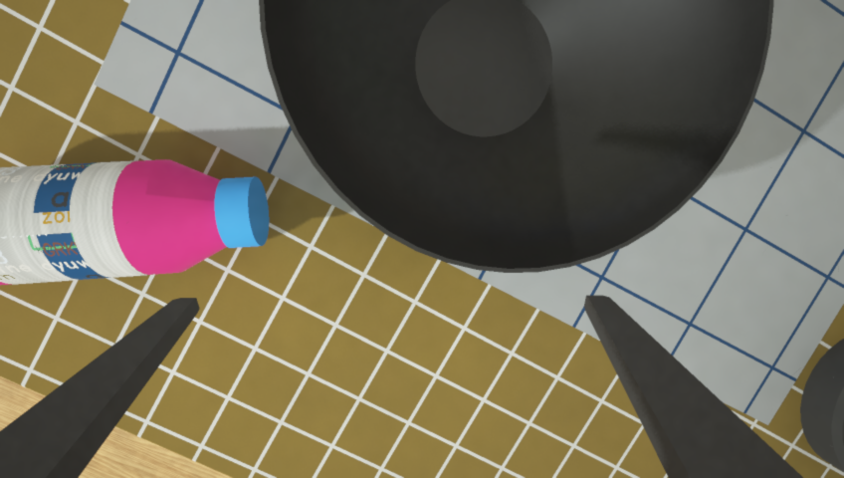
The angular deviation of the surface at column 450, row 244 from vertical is 23 deg.
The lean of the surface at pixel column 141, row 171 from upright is 37 deg.
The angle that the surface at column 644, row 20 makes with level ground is 44 deg.
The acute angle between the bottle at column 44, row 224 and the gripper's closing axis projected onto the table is 3 deg.
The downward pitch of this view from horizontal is 81 deg.
